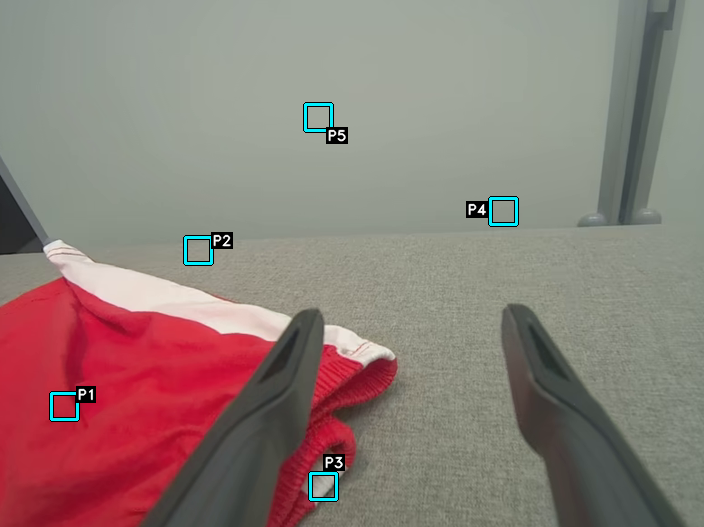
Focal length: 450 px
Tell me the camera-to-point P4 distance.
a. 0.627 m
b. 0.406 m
a.
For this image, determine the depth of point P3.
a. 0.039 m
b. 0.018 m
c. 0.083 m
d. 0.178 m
d.
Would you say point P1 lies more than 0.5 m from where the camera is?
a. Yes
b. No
b.
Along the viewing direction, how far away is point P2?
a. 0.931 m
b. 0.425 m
b.
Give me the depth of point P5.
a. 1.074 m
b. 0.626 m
b.
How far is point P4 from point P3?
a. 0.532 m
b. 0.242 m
a.
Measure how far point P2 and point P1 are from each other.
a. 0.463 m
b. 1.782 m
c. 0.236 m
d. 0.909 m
c.
